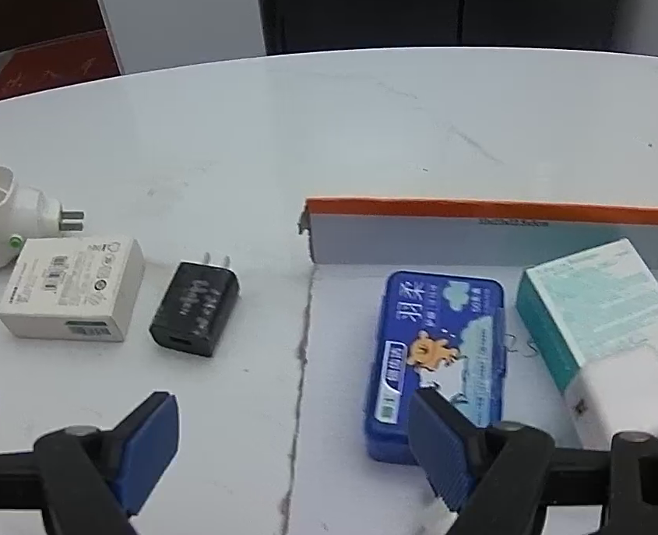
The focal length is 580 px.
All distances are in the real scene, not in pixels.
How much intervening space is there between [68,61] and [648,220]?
2.12 meters

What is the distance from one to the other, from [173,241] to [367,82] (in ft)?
0.70

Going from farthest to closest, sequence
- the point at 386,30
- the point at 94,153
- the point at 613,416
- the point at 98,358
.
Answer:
the point at 386,30
the point at 94,153
the point at 98,358
the point at 613,416

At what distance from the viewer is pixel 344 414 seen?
27.2cm

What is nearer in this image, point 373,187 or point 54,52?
point 373,187

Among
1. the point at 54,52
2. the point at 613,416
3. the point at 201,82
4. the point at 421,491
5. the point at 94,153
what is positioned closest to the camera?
the point at 613,416

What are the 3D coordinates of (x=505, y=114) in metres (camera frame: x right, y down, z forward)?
(0.136, -0.117, 0.421)

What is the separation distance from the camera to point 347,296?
316 millimetres

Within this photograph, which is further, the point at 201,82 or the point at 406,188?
the point at 201,82

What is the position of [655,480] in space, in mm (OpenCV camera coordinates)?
(52, 33, 77)

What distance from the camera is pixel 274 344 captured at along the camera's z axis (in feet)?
0.99

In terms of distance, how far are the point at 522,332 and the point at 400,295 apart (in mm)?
74

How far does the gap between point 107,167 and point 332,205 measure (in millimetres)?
202

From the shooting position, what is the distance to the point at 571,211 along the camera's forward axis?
29.1 cm

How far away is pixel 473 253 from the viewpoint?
31.4 cm

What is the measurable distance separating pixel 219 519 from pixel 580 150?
34.1 centimetres

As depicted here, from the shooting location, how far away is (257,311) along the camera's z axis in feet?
1.04

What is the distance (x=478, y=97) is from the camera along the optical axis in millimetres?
437

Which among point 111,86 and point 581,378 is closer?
point 581,378

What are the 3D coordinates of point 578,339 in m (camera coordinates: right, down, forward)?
(0.117, 0.033, 0.254)

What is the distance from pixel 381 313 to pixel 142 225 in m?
0.18

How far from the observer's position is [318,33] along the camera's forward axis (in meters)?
1.25

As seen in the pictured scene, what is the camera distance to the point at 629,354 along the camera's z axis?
0.721 ft
